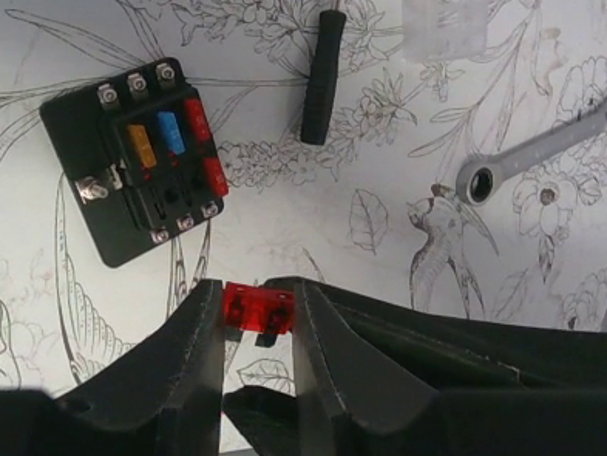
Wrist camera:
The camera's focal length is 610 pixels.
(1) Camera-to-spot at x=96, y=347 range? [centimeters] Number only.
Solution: 30.2
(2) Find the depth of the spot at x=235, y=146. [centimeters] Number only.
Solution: 32.5
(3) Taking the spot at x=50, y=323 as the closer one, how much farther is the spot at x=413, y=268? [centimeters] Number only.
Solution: 15.6
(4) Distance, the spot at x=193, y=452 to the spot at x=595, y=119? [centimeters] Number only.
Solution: 54.1
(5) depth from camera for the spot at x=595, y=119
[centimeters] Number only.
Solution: 53.4
